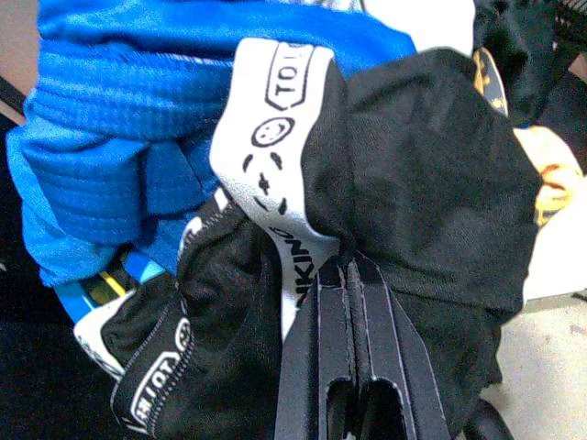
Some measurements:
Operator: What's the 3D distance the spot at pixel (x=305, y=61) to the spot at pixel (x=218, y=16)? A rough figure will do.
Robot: It comes to 0.04 m.
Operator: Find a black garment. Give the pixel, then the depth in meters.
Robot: (x=430, y=173), 0.11 m
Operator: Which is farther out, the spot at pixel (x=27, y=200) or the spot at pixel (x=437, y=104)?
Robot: The spot at pixel (x=27, y=200) is the more distant one.
